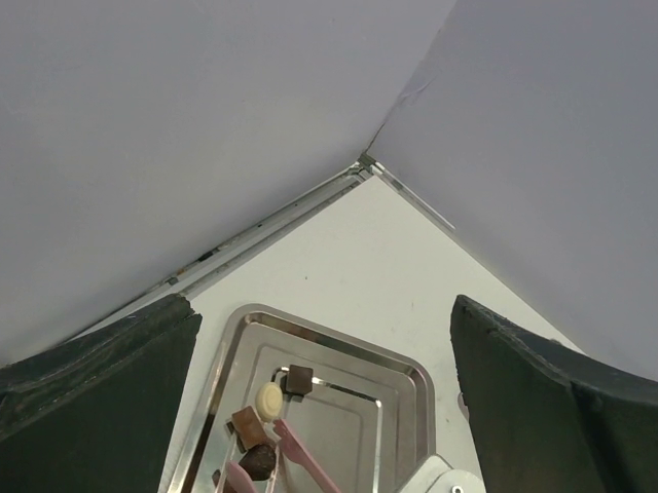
Input: Distance of the spot at (582, 400) from camera < 1 inch? True or false?
Output: false
Input: Say which is more distant from the camera: the spot at (543, 314) or the spot at (133, 323). Use a full sentence.
Output: Of the spot at (543, 314) and the spot at (133, 323), the more distant from the viewpoint is the spot at (543, 314).
Input: i need the depth for the spot at (320, 460)
Use a full sentence.
Output: The camera is separated from the spot at (320, 460) by 17.2 inches.
Input: From this vantage point, how far off is the spot at (628, 117)? Use a full sentence.
Output: The distance between the lens and the spot at (628, 117) is 22.3 inches.
Input: how far away is the spot at (543, 314) from the spot at (133, 323)
Use a full sentence.
Output: Between the spot at (133, 323) and the spot at (543, 314), the distance is 29.8 inches.
Input: From the camera, how far is the spot at (467, 389)? Use a full sentence.
Output: In camera coordinates, the spot at (467, 389) has a depth of 5.1 inches.
Input: What's the distance to the spot at (525, 141) from the camera position? Use a full sentence.
Output: The spot at (525, 141) lies at roughly 25.8 inches from the camera.
